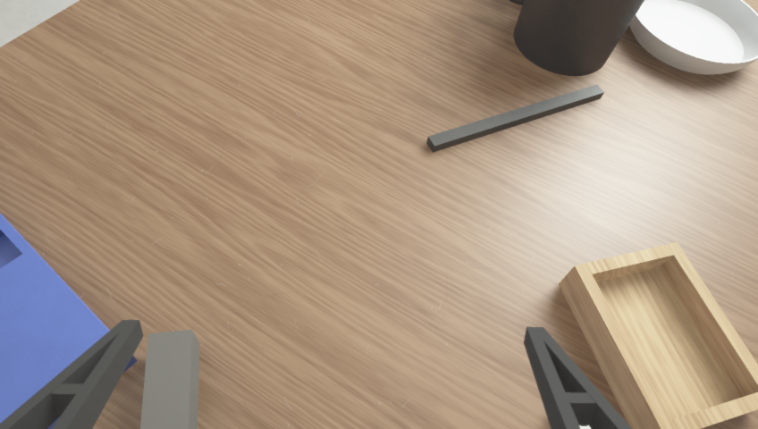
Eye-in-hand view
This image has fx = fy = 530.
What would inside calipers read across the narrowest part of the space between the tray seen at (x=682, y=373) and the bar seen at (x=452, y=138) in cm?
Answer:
11.2 cm
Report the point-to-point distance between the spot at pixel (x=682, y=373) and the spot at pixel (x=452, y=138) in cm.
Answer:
18.6 cm
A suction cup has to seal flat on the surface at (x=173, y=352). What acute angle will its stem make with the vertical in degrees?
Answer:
0 deg
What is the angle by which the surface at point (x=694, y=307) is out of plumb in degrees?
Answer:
0 deg
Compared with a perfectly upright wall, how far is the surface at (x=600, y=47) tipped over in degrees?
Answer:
2 deg
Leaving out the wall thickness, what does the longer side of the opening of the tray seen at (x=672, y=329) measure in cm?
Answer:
7.7 cm
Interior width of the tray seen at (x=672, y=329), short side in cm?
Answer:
5.3 cm
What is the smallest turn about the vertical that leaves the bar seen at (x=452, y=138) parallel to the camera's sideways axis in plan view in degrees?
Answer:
26 deg
